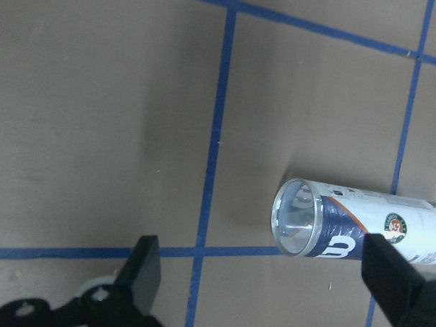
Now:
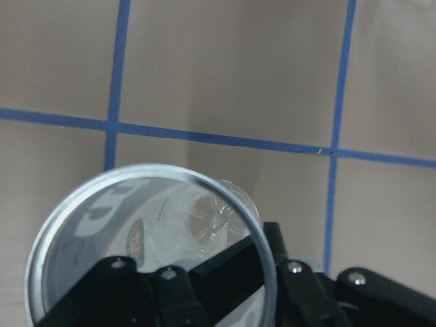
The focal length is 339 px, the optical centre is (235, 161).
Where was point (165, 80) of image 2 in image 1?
out of view
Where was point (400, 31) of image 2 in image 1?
out of view
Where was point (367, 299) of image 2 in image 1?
on the gripper
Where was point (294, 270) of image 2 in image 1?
on the gripper
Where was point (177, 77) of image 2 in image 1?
out of view
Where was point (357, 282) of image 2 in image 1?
on the gripper
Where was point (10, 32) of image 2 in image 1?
out of view
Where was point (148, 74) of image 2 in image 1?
out of view
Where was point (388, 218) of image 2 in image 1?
out of view
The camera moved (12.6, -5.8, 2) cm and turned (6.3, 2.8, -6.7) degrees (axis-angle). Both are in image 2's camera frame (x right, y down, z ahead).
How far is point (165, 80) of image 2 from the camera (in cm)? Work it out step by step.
Same point in image 1: out of view, so can't triangulate
Depth by eye ~ 33.3 cm
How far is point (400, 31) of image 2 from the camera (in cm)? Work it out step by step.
Same point in image 1: out of view, so can't triangulate
Depth by eye ~ 44.7 cm
